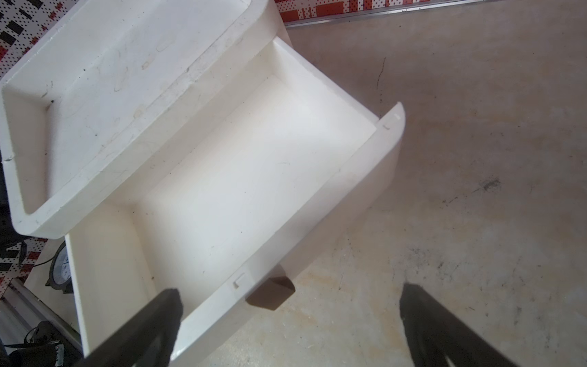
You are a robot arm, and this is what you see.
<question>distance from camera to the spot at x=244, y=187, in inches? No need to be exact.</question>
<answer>9 in from the camera.</answer>
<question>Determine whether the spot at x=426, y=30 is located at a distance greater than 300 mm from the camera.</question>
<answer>Yep</answer>
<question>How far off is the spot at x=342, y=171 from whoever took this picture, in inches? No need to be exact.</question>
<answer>Estimated at 5 in.</answer>
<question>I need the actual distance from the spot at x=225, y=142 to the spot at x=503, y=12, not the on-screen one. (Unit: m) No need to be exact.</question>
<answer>Looks like 0.49 m.</answer>
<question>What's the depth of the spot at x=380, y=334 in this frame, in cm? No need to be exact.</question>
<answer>Depth: 29 cm.</answer>
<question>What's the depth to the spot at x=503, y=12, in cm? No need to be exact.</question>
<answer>Depth: 38 cm.</answer>
